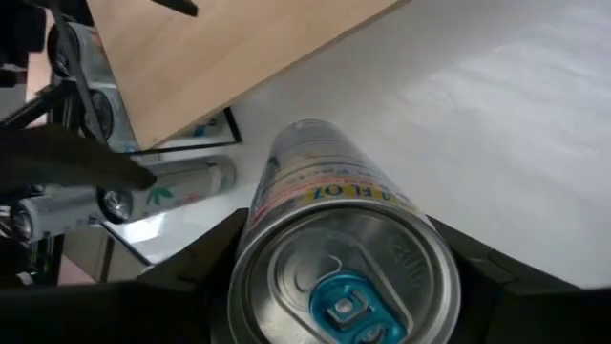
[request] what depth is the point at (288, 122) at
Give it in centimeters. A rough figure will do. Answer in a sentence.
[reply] The z-distance from the camera to the point at (288, 122) is 39 centimeters.
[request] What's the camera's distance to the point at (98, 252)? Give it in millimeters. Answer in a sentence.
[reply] Seen from the camera, the point at (98, 252) lies at a depth of 2178 millimeters.
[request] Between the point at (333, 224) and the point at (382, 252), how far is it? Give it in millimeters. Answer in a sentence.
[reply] The actual distance between the point at (382, 252) and the point at (333, 224) is close to 13 millimeters.
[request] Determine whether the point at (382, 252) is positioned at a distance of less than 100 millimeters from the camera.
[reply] Yes.
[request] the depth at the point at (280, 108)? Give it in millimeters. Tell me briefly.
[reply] The point at (280, 108) sits 388 millimeters from the camera.
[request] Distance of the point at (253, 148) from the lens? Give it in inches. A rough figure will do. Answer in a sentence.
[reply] The estimated depth of the point at (253, 148) from the camera is 16 inches.
